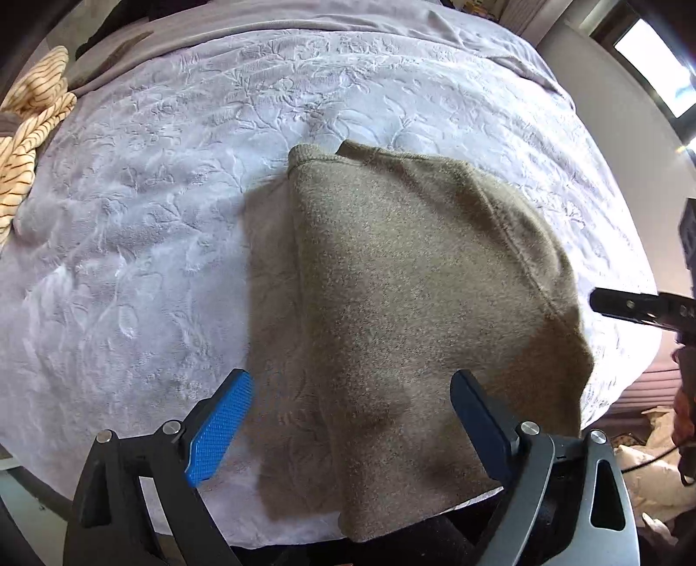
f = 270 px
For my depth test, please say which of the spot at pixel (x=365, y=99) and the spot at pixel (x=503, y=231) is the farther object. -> The spot at pixel (x=365, y=99)
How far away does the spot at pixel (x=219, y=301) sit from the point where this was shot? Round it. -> 18 centimeters
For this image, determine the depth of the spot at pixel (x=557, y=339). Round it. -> 13 centimeters
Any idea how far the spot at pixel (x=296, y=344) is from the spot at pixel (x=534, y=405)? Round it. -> 16 centimeters
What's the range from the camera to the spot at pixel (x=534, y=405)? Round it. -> 12 centimeters
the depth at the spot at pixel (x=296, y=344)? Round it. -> 17 centimeters
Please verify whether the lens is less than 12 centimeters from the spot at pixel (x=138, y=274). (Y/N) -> N
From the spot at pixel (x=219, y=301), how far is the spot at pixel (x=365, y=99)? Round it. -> 28 centimeters
